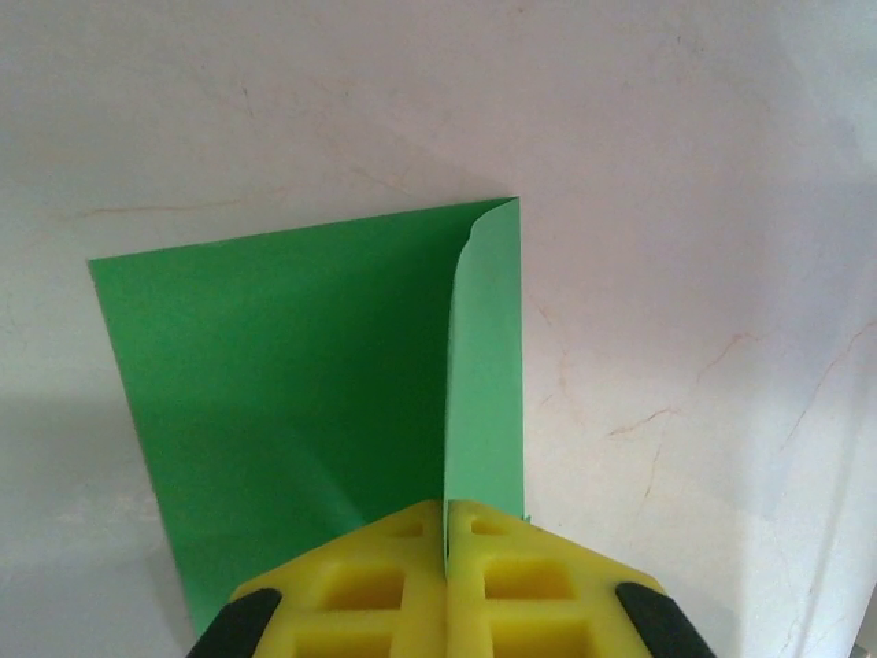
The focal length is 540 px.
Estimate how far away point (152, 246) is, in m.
0.098
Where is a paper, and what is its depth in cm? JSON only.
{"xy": [288, 369], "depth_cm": 11.7}
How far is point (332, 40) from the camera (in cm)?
10.7
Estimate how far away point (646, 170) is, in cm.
17.1
